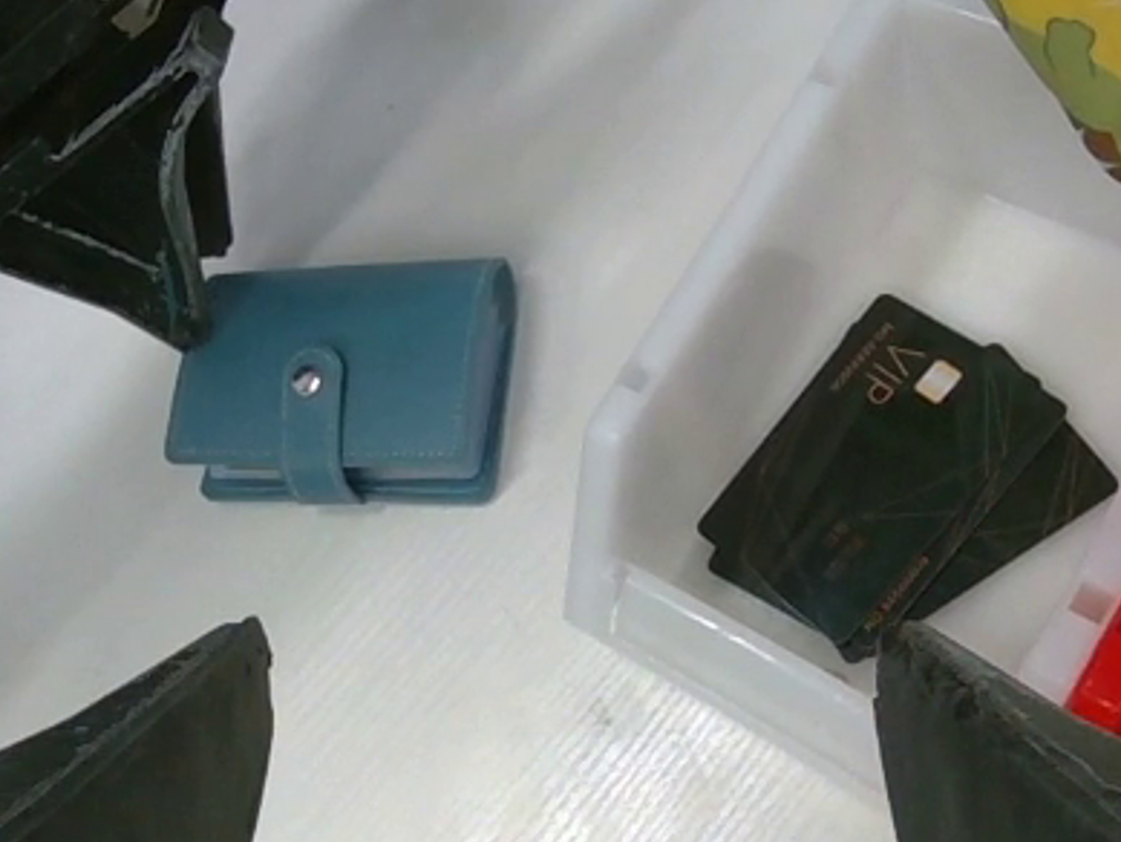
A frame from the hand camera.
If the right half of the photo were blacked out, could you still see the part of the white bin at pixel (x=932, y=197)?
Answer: no
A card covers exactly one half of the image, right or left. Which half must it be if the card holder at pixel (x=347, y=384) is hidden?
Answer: left
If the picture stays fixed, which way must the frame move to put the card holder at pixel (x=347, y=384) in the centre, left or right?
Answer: left
